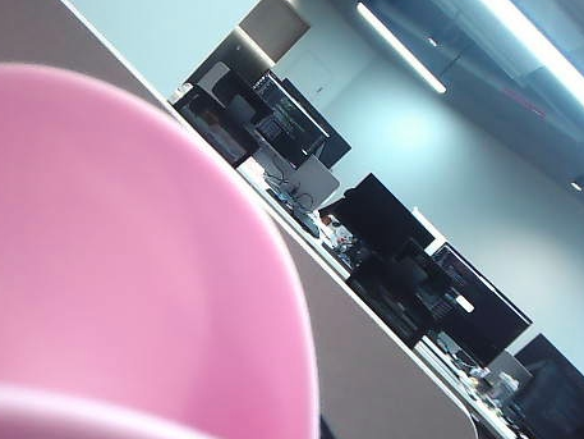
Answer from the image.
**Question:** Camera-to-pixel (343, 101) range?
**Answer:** 5.6 meters

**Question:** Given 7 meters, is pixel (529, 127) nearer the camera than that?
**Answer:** yes

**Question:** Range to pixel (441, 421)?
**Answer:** 0.4 meters

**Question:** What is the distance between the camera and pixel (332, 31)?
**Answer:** 5.7 meters

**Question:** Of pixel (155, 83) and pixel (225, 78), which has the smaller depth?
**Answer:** pixel (155, 83)

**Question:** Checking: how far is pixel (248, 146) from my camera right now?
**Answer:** 2.8 meters

